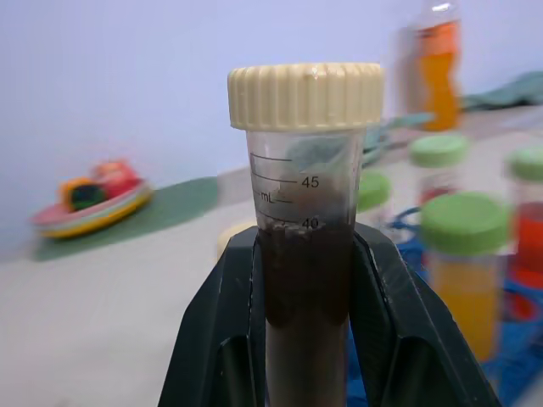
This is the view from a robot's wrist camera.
Prompt: Looking at this photo, what's the depth of the spot at column 328, row 128 (mm)?
Response: 65 mm

Prompt: From where the camera stands, is the spot at column 99, row 179 or the spot at column 359, row 148 closer?
Response: the spot at column 359, row 148

Prompt: How far from the camera would you say the spot at column 282, row 139 is (mm)?
Response: 69 mm

Prompt: Give me the range from the camera to the spot at column 365, row 308. [mm]
Response: 72 mm

Prompt: The spot at column 196, row 298 vs the spot at column 200, row 211, which is nearer the lens?
Response: the spot at column 196, row 298

